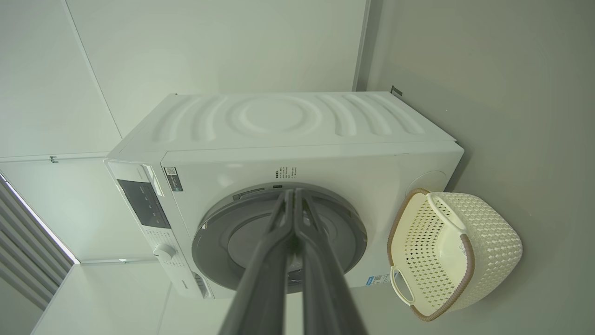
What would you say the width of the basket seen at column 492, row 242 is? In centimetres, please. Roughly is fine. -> For the basket seen at column 492, row 242, the width is 30 cm.
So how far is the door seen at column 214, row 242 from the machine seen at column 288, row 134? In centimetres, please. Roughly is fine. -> From the door seen at column 214, row 242 to the machine seen at column 288, row 134 it is 32 cm.
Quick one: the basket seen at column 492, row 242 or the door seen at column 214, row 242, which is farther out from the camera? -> Of the pair the door seen at column 214, row 242 and the basket seen at column 492, row 242, the one farther out is the door.
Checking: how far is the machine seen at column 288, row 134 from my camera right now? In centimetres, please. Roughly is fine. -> The machine seen at column 288, row 134 lies at roughly 55 cm from the camera.
